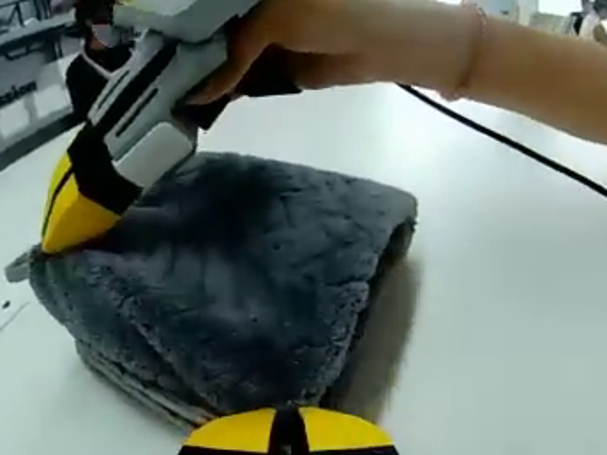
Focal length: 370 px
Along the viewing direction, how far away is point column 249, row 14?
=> Somewhere near 143 mm.
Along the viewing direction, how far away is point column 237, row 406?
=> Somewhere near 125 mm.
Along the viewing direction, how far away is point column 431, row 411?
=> Somewhere near 156 mm.
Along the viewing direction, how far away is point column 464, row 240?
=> Somewhere near 264 mm.
